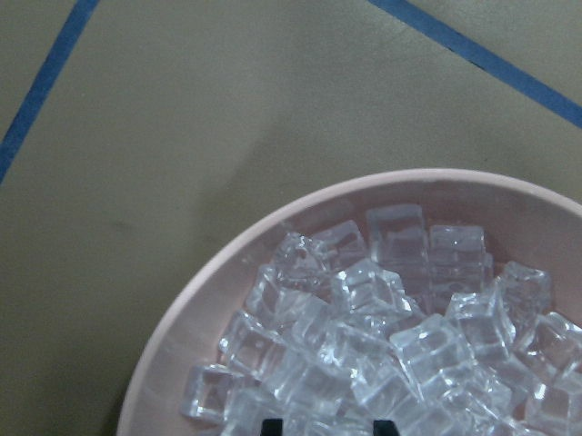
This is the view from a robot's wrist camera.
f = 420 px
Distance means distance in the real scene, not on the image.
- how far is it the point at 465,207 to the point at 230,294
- Roughly 10.1 cm.
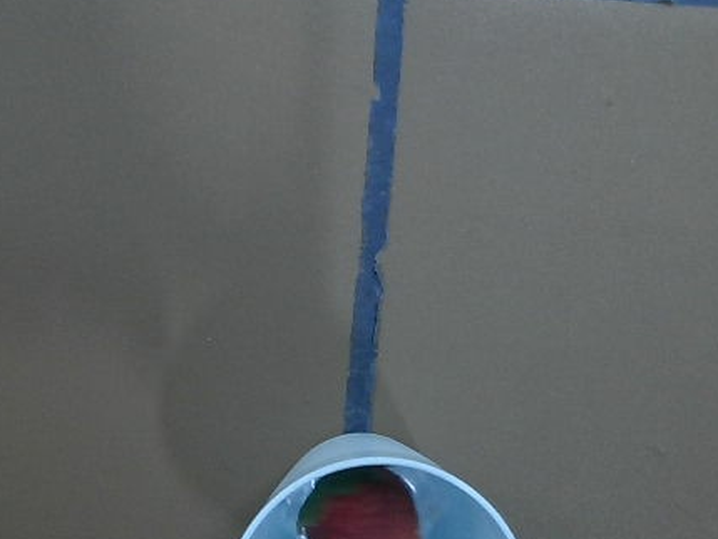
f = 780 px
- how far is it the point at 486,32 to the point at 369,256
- Roughly 9.0 cm.
